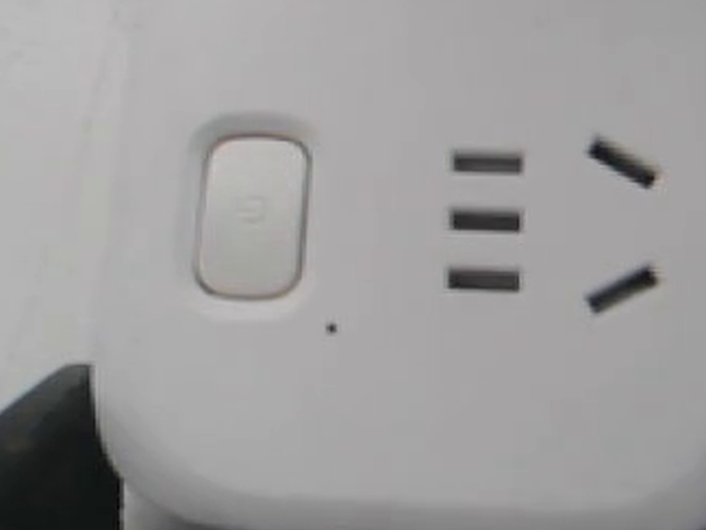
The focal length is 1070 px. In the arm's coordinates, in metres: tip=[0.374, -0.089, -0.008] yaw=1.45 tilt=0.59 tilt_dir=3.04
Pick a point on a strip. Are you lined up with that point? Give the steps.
Strip: at (426, 379)
Going straight down, the gripper lands at: (436, 482)
Gap right in the picture ≈ -0.001 m
Gap up in the picture ≈ 0.009 m
Picture right, in the arm's axes = (cos(yaw), sin(yaw)) = (cos(1.45), sin(1.45)) = (0.121, 0.993)
Picture up, in the arm's axes = (-sin(yaw), cos(yaw)) = (-0.993, 0.121)
Move = gap right × picture right + gap up × picture up = -0.001 × (0.121, 0.993) + 0.009 × (-0.993, 0.121) = (-0.009, 0.000) m
New position = tip + move = (0.374, -0.089) + (-0.009, 0.000) = (0.365, -0.089) m
Distance to move = √((-0.009)² + 0.000²) = 0.009 m
Lined up (within 0.02 m)? 0.009 < 0.02, so yes
